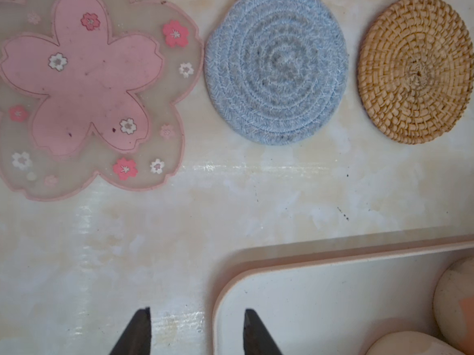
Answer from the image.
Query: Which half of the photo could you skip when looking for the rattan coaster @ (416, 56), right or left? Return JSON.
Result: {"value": "left"}
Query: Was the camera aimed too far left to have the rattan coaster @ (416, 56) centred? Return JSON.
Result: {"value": "yes"}
